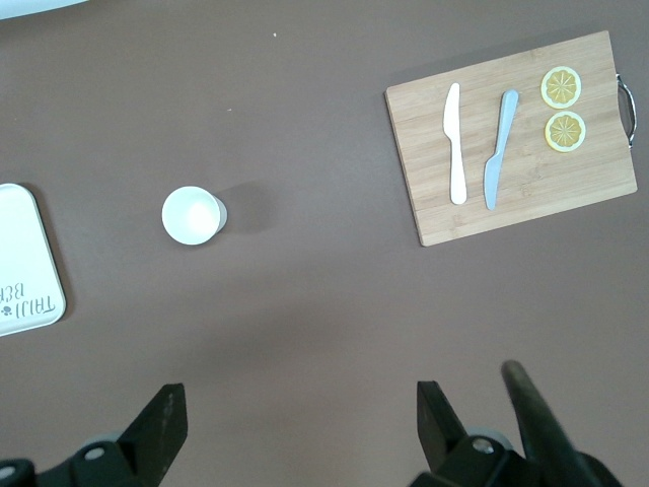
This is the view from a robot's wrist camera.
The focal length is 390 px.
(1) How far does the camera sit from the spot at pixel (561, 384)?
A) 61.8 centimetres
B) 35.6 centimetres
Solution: A
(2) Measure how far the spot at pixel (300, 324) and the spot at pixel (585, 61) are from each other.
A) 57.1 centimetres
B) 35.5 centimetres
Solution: A
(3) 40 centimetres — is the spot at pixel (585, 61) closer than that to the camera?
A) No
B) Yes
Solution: A
